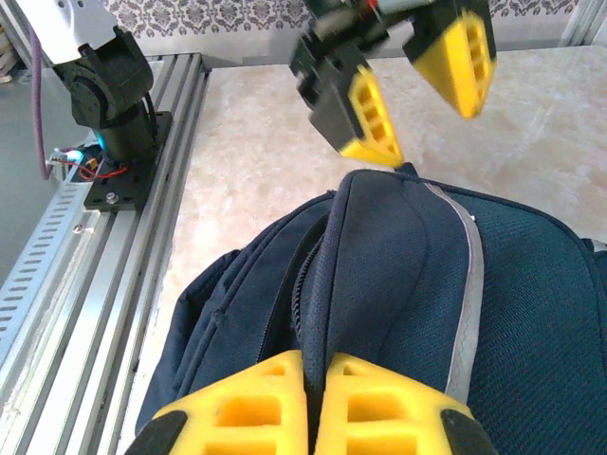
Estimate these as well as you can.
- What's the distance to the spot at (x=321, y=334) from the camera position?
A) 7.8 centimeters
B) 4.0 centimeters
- A
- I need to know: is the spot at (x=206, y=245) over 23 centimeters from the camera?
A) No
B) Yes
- B
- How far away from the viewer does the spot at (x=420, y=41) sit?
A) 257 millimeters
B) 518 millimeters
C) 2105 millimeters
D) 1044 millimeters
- A
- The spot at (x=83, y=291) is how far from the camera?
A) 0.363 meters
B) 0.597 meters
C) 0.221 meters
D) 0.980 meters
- A
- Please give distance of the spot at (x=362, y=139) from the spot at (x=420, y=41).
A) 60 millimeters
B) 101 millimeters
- B
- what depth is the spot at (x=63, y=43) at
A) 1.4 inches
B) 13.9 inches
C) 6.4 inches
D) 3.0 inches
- B
